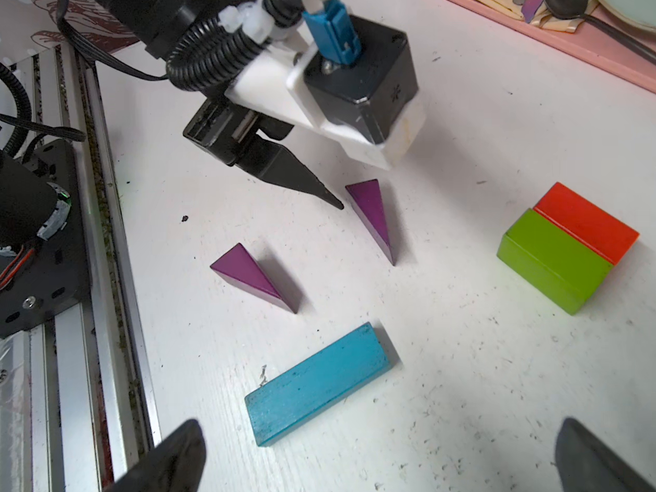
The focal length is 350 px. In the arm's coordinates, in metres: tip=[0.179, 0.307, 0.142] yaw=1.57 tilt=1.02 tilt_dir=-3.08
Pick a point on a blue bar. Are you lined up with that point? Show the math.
Blue bar: pixel (317, 384)
Going straight down, the gripper lands at: (403, 455)
Error right in the picture ≈ -0.052 m
Error up in the picture ≈ 0.035 m
Picture right, in the arm's axes = (cos(yaw), sin(yaw)) = (cos(1.57), sin(1.57)) = (0.001, 1.000)
Picture up, in the arm's axes = (-sin(yaw), cos(yaw)) = (-1.000, 0.001)
Move = error right × picture right + error up × picture up = -0.052 × (0.001, 1.000) + 0.035 × (-1.000, 0.001) = (-0.035, -0.052) m
New position = tip + move = (0.179, 0.307) + (-0.035, -0.052) = (0.144, 0.255) m
Distance to move = √((-0.035)² + (-0.052)²) = 0.063 m
Lined up (within 0.02 m)? 0.063 ≥ 0.02, so no
